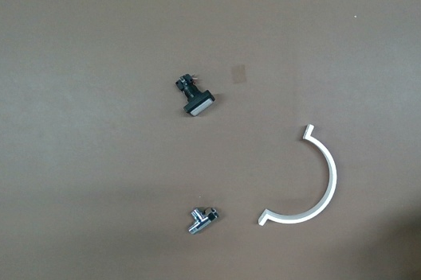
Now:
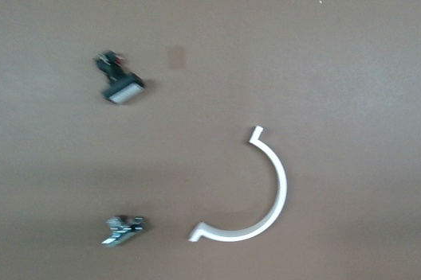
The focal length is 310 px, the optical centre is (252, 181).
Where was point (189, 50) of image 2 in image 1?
[249, 67]
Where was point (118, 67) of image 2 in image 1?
[194, 86]
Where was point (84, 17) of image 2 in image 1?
[165, 49]
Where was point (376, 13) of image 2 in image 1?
[404, 20]
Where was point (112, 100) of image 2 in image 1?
[190, 113]
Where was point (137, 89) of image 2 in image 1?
[209, 102]
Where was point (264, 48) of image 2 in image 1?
[310, 59]
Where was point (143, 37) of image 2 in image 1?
[212, 61]
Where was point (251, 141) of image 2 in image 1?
[304, 137]
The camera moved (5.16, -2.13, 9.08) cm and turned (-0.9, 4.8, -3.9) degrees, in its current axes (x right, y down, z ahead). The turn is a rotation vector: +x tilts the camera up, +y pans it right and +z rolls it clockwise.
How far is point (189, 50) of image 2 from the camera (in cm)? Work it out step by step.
Match in image 1: (249, 67)
Lens distortion: small
With the camera's turn undone = (249, 67) rotated by (0.9, -4.8, 3.9) degrees = (231, 60)
Parallax in x = 231 - 189 = 42 px
Pixels from centre = 231 - 252 = -21 px
Depth = (focal length × move right - pixels from centre × move ahead) / parallax = (310 × 5.16 - (-21) × 9.08) / 42 = (1599.6 - (-190.68)) / 42 = 1790.28 / 42 = 42.6 cm
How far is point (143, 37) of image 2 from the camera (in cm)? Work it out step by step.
Match in image 1: (212, 61)
Lens distortion: small
With the camera's turn undone = (212, 61) rotated by (0.9, -4.8, 3.9) degrees = (194, 50)
Parallax in x = 194 - 143 = 51 px
Pixels from centre = 194 - 252 = -58 px
Depth = (focal length × move right - pixels from centre × move ahead) / parallax = (310 × 5.16 - (-58) × 9.08) / 51 = (1599.6 - (-526.64)) / 51 = 2126.24 / 51 = 41.7 cm
